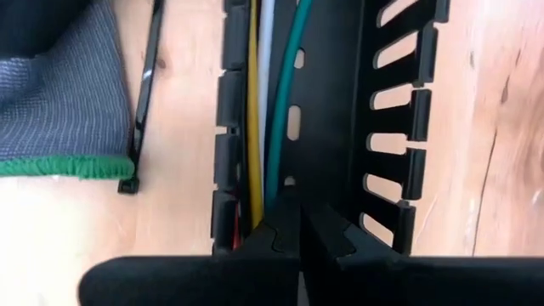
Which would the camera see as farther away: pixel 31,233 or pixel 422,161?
pixel 31,233
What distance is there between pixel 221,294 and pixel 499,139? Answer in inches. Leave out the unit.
5.2
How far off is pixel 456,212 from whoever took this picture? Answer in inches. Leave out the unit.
4.6
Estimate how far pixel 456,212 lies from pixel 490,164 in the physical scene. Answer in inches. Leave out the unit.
1.0
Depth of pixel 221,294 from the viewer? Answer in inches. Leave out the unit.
1.4
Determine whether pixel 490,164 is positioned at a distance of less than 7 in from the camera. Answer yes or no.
yes
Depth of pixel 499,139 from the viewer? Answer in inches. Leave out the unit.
4.6
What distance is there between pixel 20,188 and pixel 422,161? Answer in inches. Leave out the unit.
5.7
